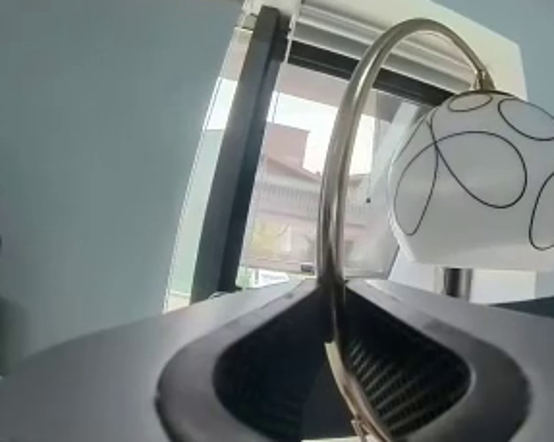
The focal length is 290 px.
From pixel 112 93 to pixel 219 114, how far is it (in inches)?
9.86

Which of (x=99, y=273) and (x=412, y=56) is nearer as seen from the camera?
(x=99, y=273)

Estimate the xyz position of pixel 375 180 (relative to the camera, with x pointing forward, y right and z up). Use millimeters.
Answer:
(869, 305, 119)

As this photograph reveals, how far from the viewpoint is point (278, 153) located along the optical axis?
82.9 centimetres

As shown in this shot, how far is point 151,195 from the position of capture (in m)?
0.59

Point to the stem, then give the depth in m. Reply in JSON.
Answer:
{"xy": [327, 224], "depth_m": 0.107}

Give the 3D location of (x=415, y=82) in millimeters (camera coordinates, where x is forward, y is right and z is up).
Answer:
(795, 449, 440)

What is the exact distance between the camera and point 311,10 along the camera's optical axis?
659 millimetres

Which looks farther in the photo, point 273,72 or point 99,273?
point 273,72

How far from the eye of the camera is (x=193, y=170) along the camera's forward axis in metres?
0.62

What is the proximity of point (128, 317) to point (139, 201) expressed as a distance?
23.3cm

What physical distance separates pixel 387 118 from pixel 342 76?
0.686 ft

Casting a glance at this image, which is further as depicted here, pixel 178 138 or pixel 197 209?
pixel 197 209

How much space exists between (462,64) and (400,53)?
253 mm

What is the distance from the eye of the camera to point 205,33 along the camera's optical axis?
603 millimetres

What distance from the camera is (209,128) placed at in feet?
2.11

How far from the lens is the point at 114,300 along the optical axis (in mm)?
581

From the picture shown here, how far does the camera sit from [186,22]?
595 millimetres
